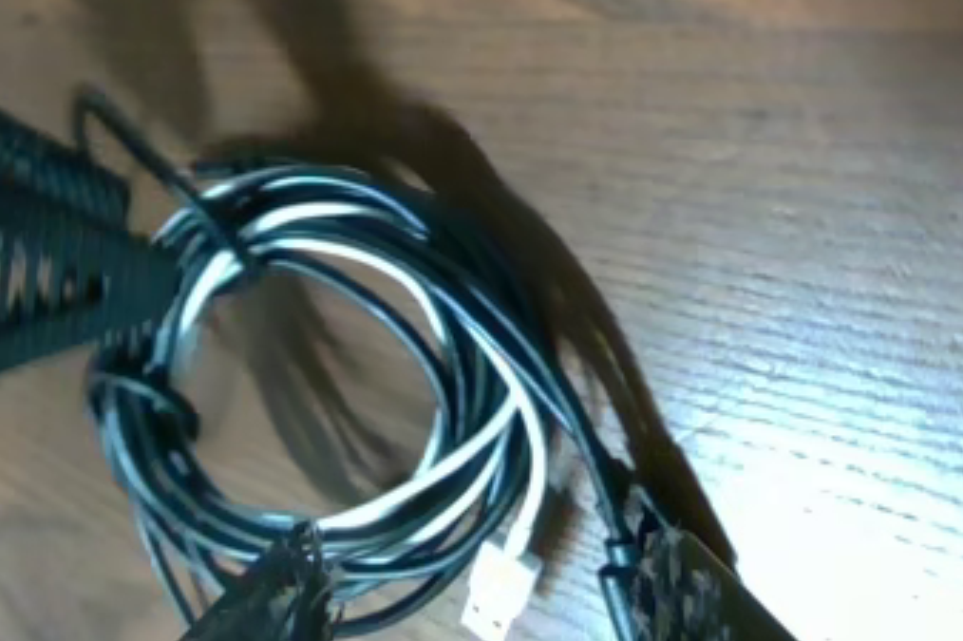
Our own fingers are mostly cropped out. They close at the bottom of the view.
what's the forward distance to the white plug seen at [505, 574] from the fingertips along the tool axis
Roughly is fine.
10 centimeters
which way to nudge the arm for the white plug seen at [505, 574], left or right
Right
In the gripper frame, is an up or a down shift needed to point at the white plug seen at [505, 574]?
Down
